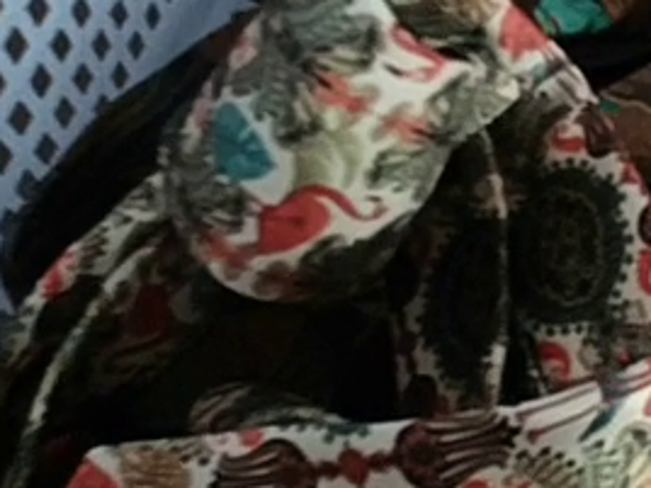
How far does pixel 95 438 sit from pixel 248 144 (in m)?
0.072

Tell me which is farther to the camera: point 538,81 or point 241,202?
point 538,81

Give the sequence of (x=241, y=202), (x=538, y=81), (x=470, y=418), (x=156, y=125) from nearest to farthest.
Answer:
1. (x=470, y=418)
2. (x=241, y=202)
3. (x=538, y=81)
4. (x=156, y=125)

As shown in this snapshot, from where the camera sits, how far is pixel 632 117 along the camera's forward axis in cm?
18.9

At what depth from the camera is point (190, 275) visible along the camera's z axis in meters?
0.168

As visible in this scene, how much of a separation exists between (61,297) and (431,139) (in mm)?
76

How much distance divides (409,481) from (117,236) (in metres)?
0.074

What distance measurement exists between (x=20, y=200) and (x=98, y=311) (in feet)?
0.159

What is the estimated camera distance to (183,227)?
15.2cm

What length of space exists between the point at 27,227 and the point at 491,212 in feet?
0.349

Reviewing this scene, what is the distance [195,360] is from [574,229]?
0.280 ft

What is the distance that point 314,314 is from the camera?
18.0 centimetres

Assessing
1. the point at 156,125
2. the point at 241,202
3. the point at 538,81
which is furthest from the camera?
the point at 156,125

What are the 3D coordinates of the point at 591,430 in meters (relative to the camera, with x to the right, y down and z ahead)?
(0.037, 0.027, 0.111)

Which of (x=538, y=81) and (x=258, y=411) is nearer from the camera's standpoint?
(x=258, y=411)

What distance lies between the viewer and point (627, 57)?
0.703ft

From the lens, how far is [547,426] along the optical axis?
0.366 ft

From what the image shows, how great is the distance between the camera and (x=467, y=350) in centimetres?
16.0

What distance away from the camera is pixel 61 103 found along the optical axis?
195 mm

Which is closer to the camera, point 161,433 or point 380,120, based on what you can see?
point 380,120

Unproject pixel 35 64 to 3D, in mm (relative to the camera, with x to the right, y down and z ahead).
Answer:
(-69, -40, 181)

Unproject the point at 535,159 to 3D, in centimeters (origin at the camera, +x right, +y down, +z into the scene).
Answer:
(4.4, -1.8, 16.6)

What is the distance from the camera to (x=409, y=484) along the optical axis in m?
0.118
